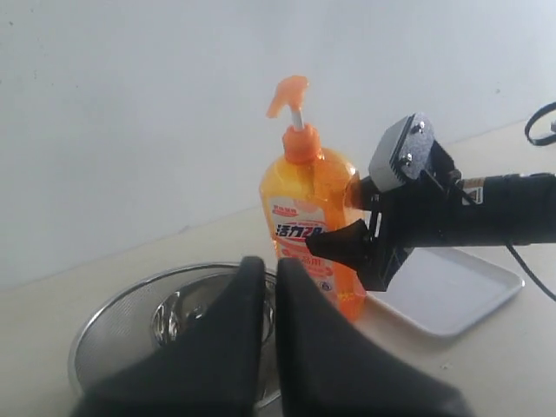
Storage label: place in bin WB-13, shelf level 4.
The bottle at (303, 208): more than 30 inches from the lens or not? no
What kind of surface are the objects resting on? They are resting on a plain, light-coloured flat surface.
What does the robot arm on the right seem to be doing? Gripping or moving a pump bottle
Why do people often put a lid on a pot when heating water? A lid keeps heat in, so the water boils faster.
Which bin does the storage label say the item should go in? Bin WB-13
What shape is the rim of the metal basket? Round
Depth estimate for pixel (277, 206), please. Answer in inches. roughly 16.3 inches
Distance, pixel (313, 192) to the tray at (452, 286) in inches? roughly 10.4 inches
